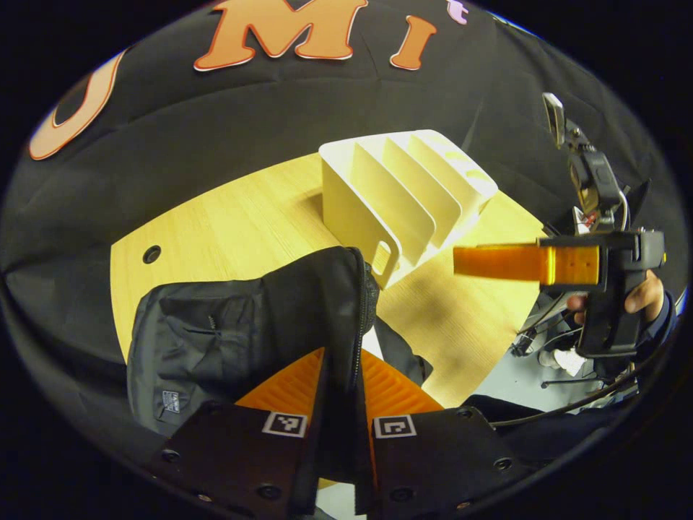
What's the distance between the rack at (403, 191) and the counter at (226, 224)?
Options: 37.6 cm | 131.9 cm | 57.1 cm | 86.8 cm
37.6 cm
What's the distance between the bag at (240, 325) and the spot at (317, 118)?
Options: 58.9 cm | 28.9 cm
58.9 cm
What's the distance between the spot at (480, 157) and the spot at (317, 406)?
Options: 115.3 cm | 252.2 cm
115.3 cm
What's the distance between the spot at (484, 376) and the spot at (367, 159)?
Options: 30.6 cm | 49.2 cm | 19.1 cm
49.2 cm
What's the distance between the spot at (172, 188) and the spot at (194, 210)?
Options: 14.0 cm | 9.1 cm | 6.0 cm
9.1 cm
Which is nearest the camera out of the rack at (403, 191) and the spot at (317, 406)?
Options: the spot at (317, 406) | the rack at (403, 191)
the spot at (317, 406)
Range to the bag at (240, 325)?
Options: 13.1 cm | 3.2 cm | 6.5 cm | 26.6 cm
26.6 cm
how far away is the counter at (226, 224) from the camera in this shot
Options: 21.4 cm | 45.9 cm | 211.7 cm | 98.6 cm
45.9 cm
